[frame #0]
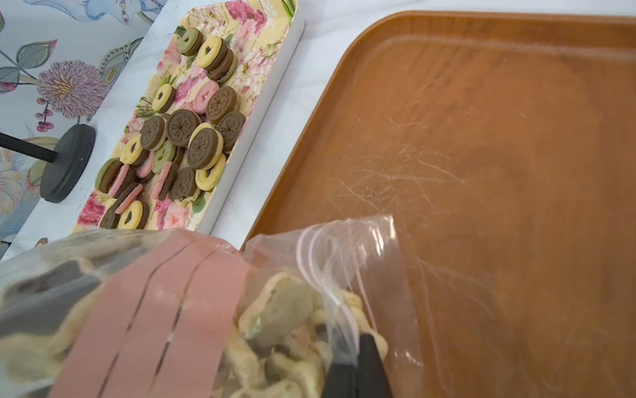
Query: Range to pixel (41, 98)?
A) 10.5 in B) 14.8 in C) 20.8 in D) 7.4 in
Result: C)
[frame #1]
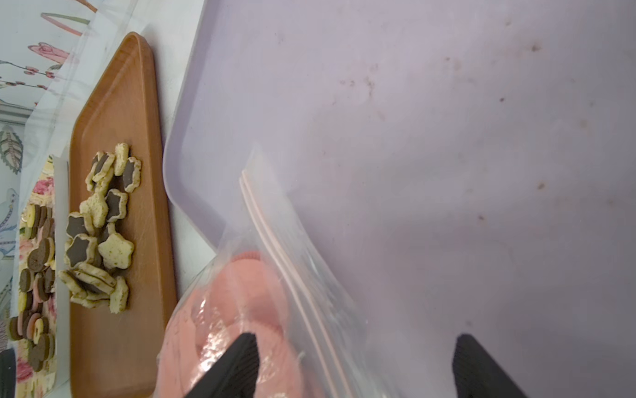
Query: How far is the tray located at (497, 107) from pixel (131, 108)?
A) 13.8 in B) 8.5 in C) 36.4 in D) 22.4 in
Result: A)
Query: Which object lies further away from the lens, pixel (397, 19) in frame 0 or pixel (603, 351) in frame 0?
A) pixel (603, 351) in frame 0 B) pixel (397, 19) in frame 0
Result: B)
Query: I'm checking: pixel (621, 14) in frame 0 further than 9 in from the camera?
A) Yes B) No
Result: B)
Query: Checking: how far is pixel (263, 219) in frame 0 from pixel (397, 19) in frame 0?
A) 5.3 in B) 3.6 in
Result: A)
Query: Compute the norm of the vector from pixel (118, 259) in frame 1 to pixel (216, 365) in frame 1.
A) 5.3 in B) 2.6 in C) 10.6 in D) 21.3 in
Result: C)
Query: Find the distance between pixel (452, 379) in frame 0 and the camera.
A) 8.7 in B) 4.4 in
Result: B)
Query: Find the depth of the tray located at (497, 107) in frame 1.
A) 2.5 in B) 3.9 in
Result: B)
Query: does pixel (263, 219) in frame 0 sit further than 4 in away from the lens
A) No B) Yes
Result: B)
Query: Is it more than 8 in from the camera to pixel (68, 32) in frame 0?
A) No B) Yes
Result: B)
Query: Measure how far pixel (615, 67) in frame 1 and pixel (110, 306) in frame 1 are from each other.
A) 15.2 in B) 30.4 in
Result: A)
